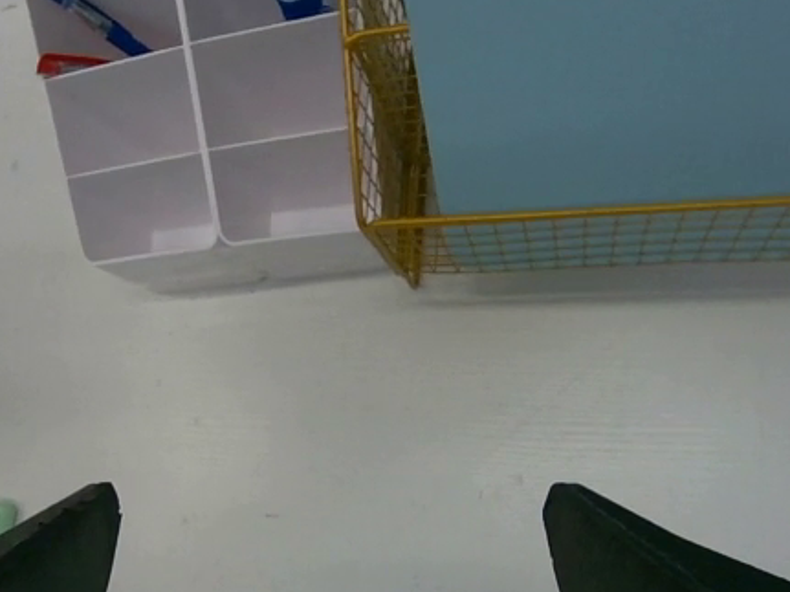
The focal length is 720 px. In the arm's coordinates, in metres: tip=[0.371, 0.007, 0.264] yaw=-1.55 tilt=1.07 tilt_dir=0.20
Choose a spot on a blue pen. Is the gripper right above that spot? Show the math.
Blue pen: at (76, 2)
Going straight down, the gripper lands at: (493, 524)
Gap right in the picture ≈ -0.200 m
Gap up in the picture ≈ 0.291 m
Picture right, in the arm's axes = (cos(yaw), sin(yaw)) = (cos(-1.55), sin(-1.55)) = (0.021, -1.000)
Picture up, in the arm's axes = (-sin(yaw), cos(yaw)) = (1.000, 0.021)
Move = gap right × picture right + gap up × picture up = -0.200 × (0.021, -1.000) + 0.291 × (1.000, 0.021) = (0.287, 0.206) m
New position = tip + move = (0.371, 0.007) + (0.287, 0.206) = (0.658, 0.213) m
Length of the move = √(0.287² + 0.206²) = 0.353 m
Lined up (within 0.02 m)? 0.353 ≥ 0.02, so no
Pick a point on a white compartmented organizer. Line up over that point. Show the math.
White compartmented organizer: at (206, 156)
Going straight down, the gripper lands at: (493, 524)
Gap right in the picture ≈ -0.132 m
Gap up in the picture ≈ 0.199 m
Picture right, in the arm's axes = (cos(yaw), sin(yaw)) = (cos(-1.55), sin(-1.55)) = (0.021, -1.000)
Picture up, in the arm's axes = (-sin(yaw), cos(yaw)) = (1.000, 0.021)
Move = gap right × picture right + gap up × picture up = -0.132 × (0.021, -1.000) + 0.199 × (1.000, 0.021) = (0.196, 0.136) m
New position = tip + move = (0.371, 0.007) + (0.196, 0.136) = (0.567, 0.143) m
Length of the move = √(0.196² + 0.136²) = 0.239 m
Lined up to begin with (within 0.02 m)? 0.239 ≥ 0.02, so no
